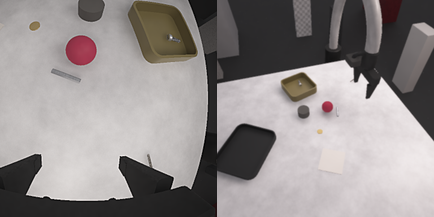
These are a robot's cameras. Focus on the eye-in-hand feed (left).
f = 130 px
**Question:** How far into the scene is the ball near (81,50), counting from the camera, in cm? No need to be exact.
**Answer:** 16 cm or so.

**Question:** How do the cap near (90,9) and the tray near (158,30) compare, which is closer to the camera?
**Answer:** Going with the cap.

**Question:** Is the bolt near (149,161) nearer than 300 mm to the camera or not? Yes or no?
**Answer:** yes

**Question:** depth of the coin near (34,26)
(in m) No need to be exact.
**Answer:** Roughly 0.18 m from the viewpoint.

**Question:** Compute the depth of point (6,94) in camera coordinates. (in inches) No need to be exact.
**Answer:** It's roughly 7 in from the lens.

